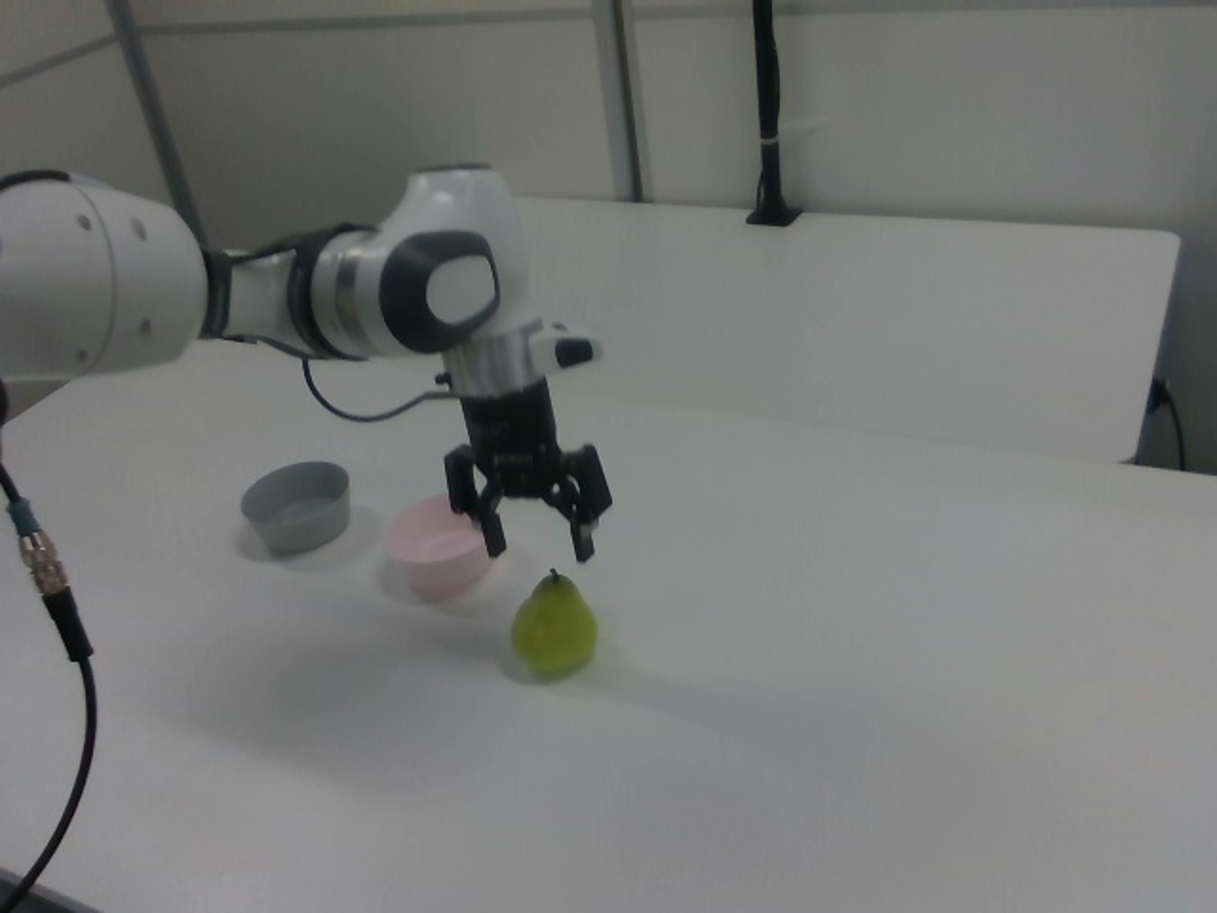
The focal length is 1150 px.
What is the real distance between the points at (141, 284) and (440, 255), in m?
0.24
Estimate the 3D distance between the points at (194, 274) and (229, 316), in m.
0.16
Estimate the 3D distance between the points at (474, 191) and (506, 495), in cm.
26.6
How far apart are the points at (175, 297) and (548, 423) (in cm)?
36.8
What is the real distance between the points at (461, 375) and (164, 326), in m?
0.30
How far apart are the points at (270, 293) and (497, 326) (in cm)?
17.1
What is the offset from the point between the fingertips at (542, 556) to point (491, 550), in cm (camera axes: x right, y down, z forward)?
-4.6, -0.4, 0.9
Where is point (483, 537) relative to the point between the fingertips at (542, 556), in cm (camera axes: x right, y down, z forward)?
-5.3, -1.6, 0.7
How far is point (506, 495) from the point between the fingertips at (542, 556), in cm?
6.7
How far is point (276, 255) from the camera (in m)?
0.87
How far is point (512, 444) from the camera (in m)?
0.94
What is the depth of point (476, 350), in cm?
90.9
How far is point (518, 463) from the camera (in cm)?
97.6
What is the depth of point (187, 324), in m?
0.67
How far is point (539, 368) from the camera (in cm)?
93.0
